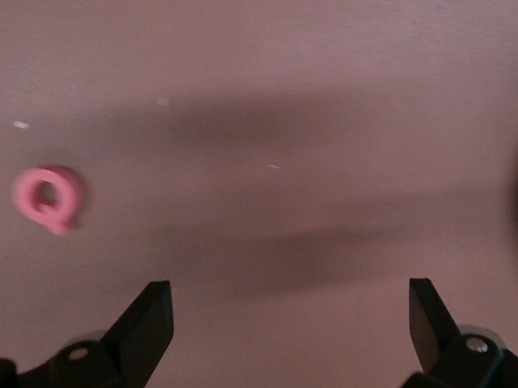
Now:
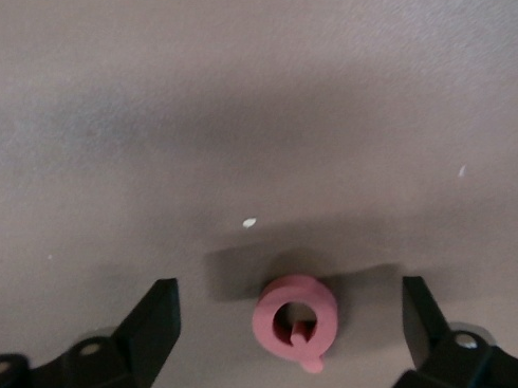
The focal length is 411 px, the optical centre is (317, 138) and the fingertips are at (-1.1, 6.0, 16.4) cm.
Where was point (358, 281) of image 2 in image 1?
[101, 179]
